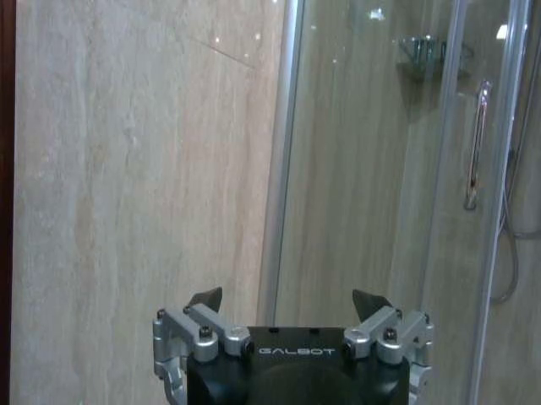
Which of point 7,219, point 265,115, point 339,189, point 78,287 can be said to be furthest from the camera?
point 265,115

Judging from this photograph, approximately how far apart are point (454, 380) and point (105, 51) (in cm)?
70.7

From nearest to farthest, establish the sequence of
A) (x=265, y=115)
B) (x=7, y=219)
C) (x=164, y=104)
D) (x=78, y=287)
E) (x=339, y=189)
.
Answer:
(x=7, y=219) → (x=78, y=287) → (x=164, y=104) → (x=339, y=189) → (x=265, y=115)

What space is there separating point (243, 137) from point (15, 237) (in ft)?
1.382

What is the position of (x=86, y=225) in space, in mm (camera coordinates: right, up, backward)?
(-314, -25, -451)

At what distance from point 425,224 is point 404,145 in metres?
0.114

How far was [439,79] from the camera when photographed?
0.471 metres

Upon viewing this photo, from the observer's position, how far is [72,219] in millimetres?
438

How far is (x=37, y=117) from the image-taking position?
39.8 cm

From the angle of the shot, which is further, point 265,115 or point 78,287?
point 265,115

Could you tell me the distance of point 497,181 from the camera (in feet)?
1.436

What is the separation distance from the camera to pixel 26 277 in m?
0.408

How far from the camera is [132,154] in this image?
487 mm

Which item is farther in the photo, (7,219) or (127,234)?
(127,234)

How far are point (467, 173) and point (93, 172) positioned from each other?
0.614m

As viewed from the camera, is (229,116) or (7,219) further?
(229,116)

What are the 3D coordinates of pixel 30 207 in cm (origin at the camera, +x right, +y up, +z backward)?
(-36.4, -0.1, -40.2)

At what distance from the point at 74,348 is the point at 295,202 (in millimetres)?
484

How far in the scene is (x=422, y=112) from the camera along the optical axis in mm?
490

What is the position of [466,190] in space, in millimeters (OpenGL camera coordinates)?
(312, 19, -448)

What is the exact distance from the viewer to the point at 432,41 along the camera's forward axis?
483mm

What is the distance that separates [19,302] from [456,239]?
689mm

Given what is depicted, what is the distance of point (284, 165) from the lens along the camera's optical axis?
690 millimetres
